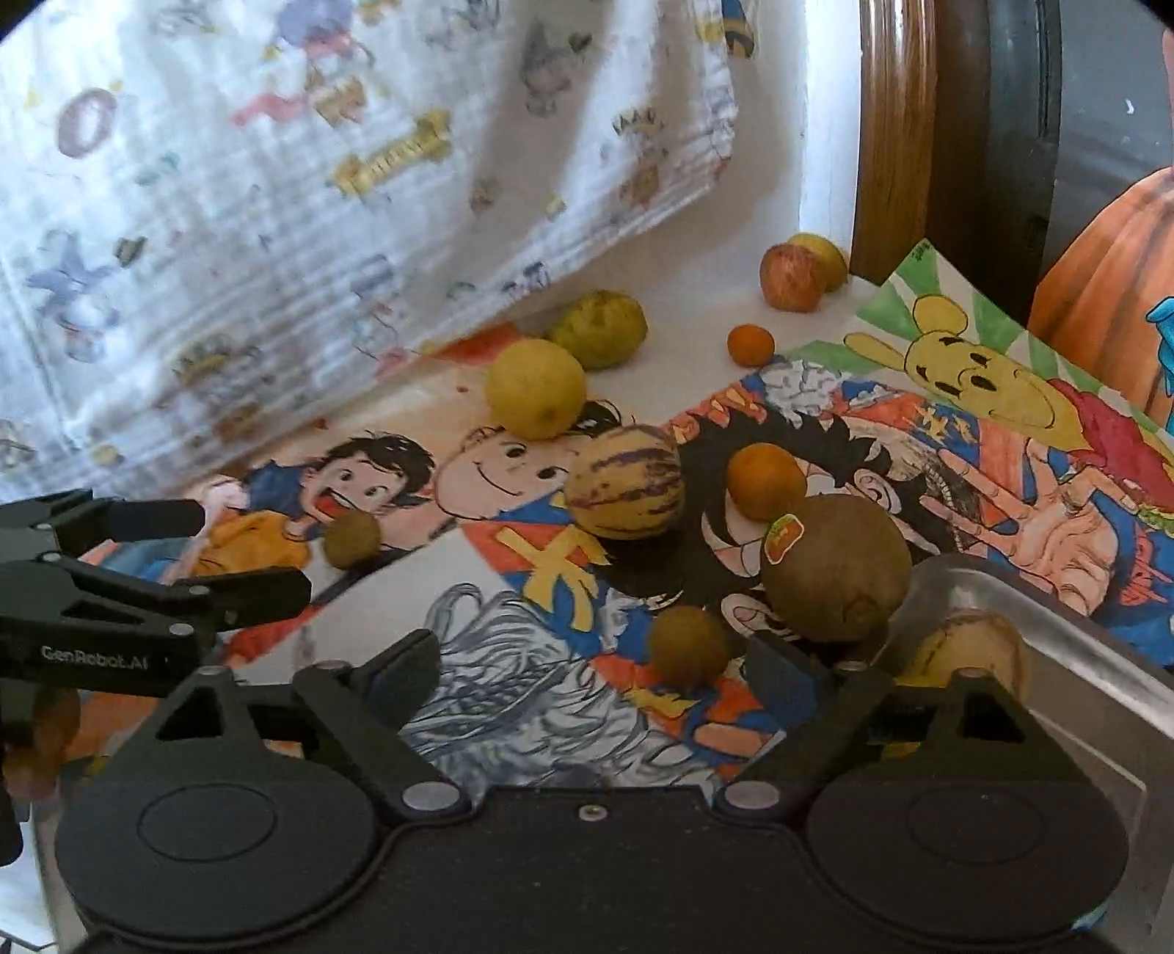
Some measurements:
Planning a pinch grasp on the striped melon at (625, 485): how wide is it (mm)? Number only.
49
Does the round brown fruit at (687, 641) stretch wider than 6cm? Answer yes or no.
no
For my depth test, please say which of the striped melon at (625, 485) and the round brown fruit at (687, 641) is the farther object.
striped melon
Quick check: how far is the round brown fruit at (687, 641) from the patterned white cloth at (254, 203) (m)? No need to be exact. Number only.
0.28
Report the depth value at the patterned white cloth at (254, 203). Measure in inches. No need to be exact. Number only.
8
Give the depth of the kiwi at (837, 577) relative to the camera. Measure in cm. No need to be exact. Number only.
17
